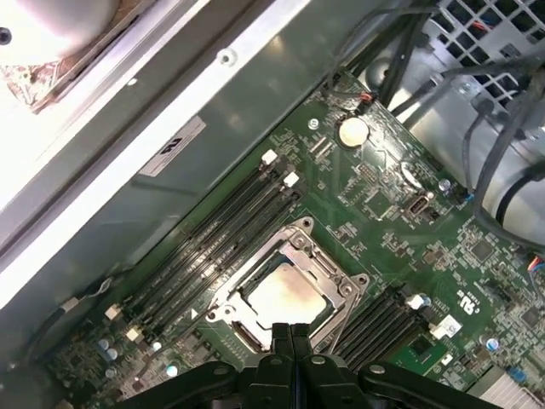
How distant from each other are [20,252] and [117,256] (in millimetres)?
111

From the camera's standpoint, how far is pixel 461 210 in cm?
23.5

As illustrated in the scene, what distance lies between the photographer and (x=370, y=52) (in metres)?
0.249

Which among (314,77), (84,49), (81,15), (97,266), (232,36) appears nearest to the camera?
(232,36)

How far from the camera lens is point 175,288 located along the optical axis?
0.238 metres

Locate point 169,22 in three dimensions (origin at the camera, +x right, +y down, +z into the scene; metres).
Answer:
(-0.080, -0.146, 0.263)

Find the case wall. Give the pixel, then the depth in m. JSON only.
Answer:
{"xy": [255, 102], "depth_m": 0.163}

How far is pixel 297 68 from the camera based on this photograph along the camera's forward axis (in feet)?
0.556

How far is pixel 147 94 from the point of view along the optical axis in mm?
88

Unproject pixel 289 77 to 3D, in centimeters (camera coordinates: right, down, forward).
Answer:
(1.0, -6.6, 17.2)

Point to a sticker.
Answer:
[173,146]

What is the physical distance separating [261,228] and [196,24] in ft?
0.526

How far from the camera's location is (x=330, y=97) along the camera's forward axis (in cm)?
23.7

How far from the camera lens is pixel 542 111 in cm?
15.8

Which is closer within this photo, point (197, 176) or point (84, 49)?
point (197, 176)

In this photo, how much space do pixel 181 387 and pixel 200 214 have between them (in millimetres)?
152

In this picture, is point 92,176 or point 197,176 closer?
point 92,176

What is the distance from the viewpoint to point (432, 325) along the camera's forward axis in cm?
22.1

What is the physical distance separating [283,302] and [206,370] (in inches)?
5.01
